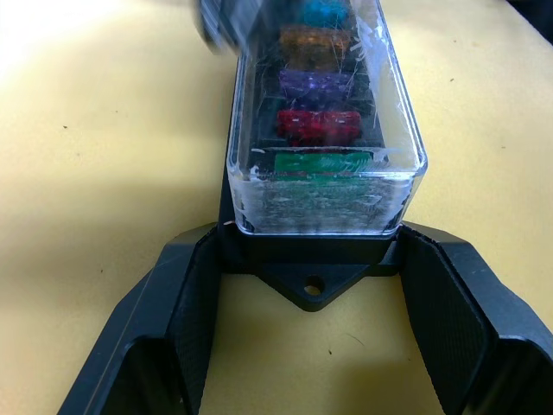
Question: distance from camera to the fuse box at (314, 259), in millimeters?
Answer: 86 mm

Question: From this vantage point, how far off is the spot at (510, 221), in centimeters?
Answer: 11.2 cm

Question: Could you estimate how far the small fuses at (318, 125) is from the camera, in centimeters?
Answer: 7.8 cm

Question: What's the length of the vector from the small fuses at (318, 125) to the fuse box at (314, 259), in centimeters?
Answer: 3.3 cm

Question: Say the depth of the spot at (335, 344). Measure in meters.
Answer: 0.090 m

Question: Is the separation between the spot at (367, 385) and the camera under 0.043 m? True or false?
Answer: false

